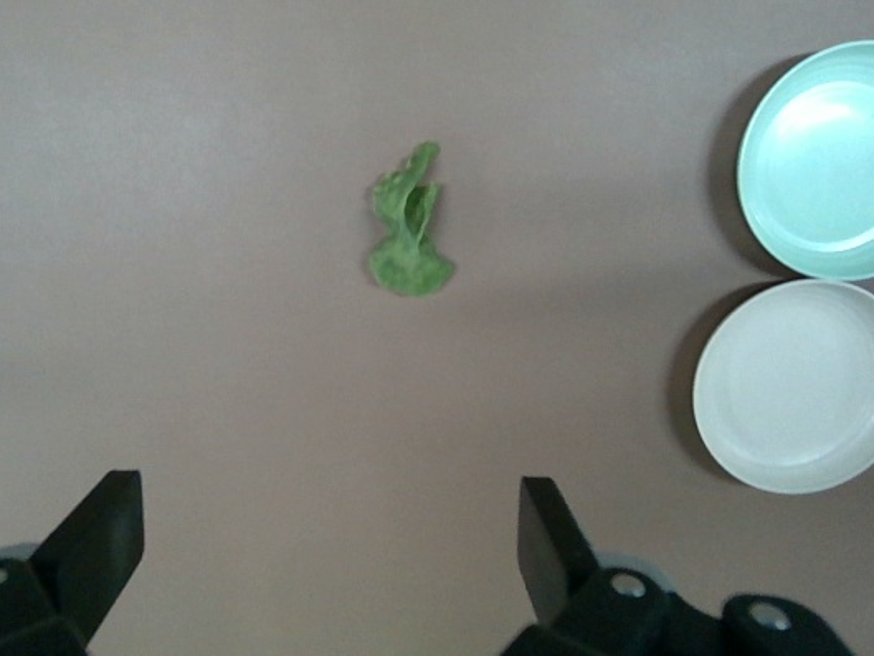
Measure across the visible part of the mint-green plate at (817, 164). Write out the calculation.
Physical size ≈ 18.5 cm
Opposite edges: (816, 53), (816, 276)
Apparent size = 276 - 53 = 223 px
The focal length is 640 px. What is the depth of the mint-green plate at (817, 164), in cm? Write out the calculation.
Depth = focal length · physical size / apparent size = 640 · 18.5 / 223 = 53.1 cm
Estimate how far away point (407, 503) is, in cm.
59.7
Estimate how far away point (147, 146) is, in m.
0.54
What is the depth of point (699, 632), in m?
0.10
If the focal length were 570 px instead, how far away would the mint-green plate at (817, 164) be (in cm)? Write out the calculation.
Depth = focal length · physical size / apparent size = 570 · 18.5 / 223 = 47.3 cm
